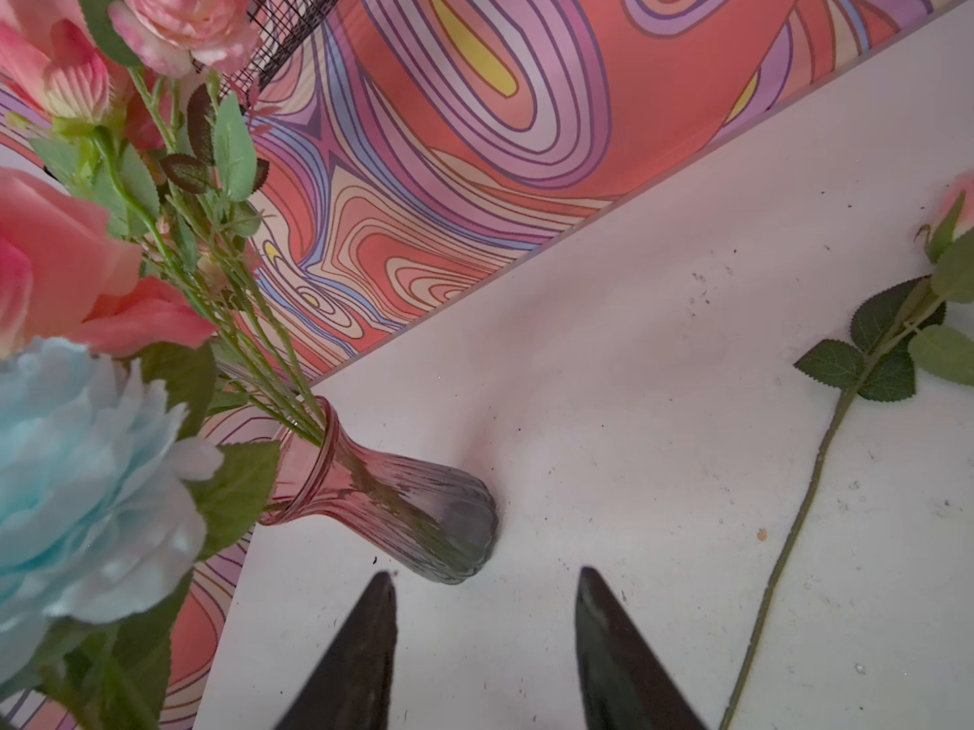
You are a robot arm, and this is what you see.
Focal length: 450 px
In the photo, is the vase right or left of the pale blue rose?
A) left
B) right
B
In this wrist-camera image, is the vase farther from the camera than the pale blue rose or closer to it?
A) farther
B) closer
A
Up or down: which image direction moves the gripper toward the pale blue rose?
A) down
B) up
B
